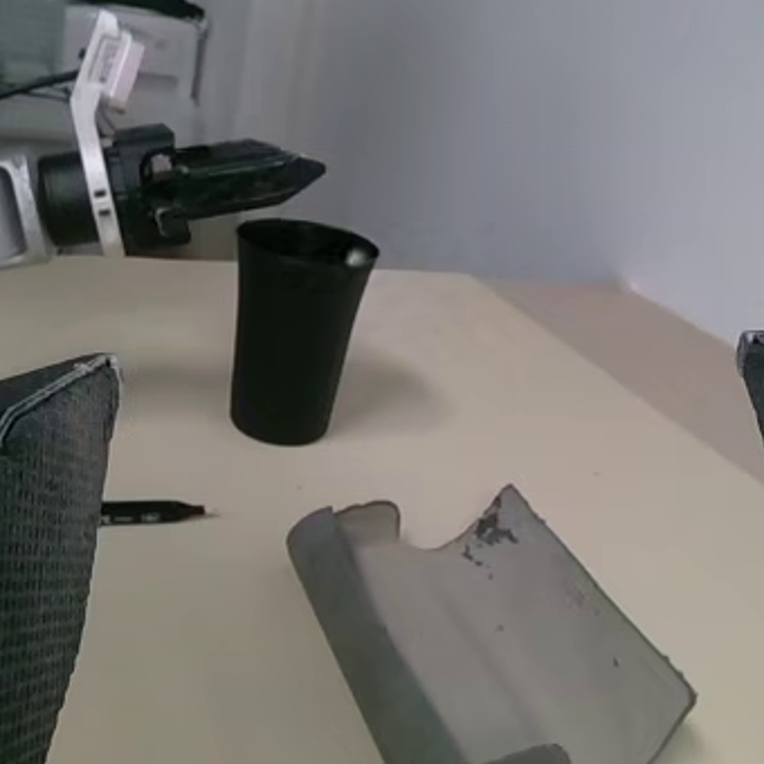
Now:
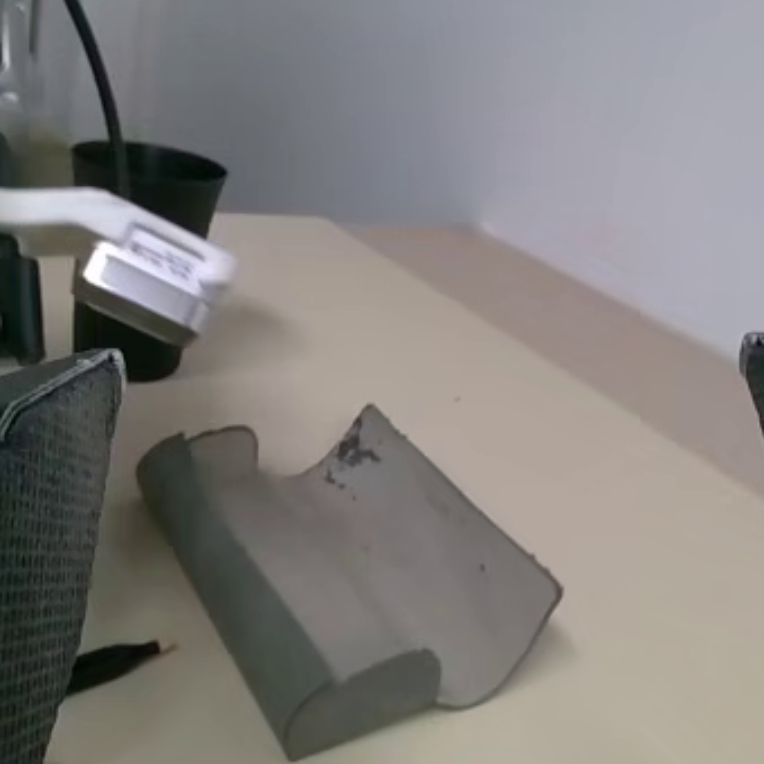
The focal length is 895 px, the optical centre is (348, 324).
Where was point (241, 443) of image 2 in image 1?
[384, 517]
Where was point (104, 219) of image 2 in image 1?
moved
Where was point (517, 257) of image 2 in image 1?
[665, 322]
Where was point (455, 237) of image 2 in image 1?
[601, 299]
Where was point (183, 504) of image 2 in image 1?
[329, 578]
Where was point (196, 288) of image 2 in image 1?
moved
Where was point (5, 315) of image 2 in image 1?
moved
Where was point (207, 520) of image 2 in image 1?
[352, 596]
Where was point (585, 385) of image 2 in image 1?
[731, 466]
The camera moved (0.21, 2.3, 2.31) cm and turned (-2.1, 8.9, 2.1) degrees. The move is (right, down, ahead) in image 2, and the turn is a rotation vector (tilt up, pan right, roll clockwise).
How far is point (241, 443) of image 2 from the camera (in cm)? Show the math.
Match in image 1: (384, 517)
Lens distortion: small
Corrected for the turn = (384, 517) rotated by (2.1, -8.9, -2.1) degrees = (251, 485)
Disparity in y = 485 - 443 = 42 px
Pixels from centre = 485 - 324 = 161 px
Depth = (focal length * move down - pixels from centre * move ahead) / disparity = (895 * 2.3 - 161 * 2.31) / 42 = (2058.5 - 371.91) / 42 = 1686.59 / 42 = 40.2 cm
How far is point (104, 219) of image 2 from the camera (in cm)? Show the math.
Match in image 1: it moved, so can't triangulate
Depth: about 24.4 cm
